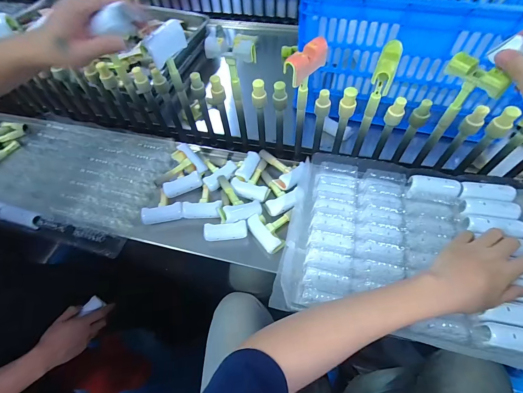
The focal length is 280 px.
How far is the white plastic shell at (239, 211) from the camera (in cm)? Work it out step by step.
Opposite edges: (224, 215), (262, 208)
Physical size: about 7.0 cm
Apparent size = sqrt((262 - 224)^2 + (215 - 208)^2) = 39 px
Distance = focal length * physical size / apparent size = 280 * 7.0 / 39 = 50.3 cm
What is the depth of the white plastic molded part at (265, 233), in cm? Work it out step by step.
Opposite edges: (250, 216), (278, 250)
Physical size: about 7.8 cm
Apparent size = sqrt((278 - 250)^2 + (250 - 216)^2) = 44 px
Distance = focal length * physical size / apparent size = 280 * 7.8 / 44 = 49.6 cm
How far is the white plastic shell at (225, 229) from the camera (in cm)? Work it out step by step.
Opposite edges: (203, 233), (247, 229)
Physical size: about 8.1 cm
Apparent size = sqrt((247 - 203)^2 + (233 - 229)^2) = 44 px
Distance = focal length * physical size / apparent size = 280 * 8.1 / 44 = 51.5 cm
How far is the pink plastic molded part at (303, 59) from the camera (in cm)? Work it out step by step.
Opposite edges: (283, 73), (326, 41)
Physical size: about 7.7 cm
Apparent size = sqrt((326 - 283)^2 + (73 - 41)^2) = 54 px
Distance = focal length * physical size / apparent size = 280 * 7.7 / 54 = 39.9 cm
